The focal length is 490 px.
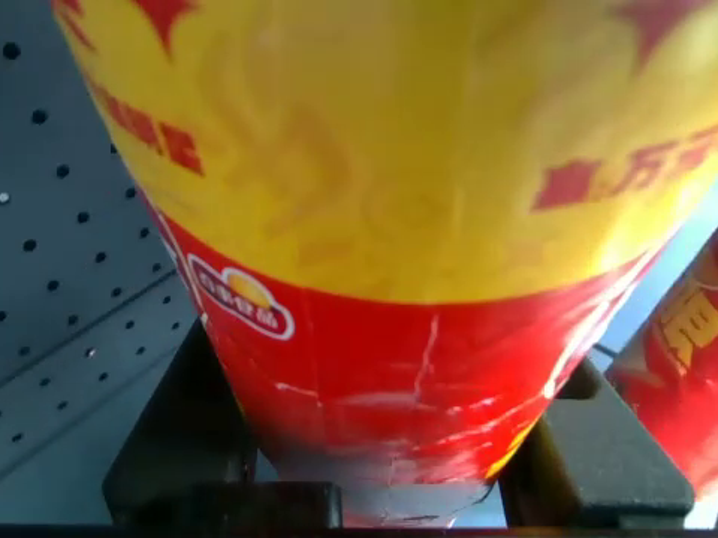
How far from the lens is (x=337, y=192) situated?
0.039 m

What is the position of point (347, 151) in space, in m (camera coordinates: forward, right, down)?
(0.037, -0.001, -0.009)

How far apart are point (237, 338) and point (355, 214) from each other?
2.7cm

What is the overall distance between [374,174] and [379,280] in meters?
0.011

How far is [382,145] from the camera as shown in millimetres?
36

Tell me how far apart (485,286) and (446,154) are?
14 mm

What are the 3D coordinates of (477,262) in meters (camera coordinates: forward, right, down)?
(0.043, 0.010, -0.001)

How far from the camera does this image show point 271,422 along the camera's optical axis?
7.2 cm

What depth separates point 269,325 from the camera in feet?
0.174

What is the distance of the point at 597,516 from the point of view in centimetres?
7.0

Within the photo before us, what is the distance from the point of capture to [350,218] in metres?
0.041

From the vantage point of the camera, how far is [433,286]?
1.76 inches

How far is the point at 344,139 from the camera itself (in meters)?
0.036

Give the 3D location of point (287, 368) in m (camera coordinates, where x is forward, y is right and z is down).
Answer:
(0.058, -0.008, 0.012)

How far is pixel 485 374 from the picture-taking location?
5.7 centimetres
